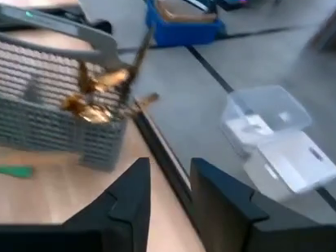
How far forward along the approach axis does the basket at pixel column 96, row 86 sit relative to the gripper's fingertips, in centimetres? 27.2 centimetres
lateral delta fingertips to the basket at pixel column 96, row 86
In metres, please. 0.075 metres left
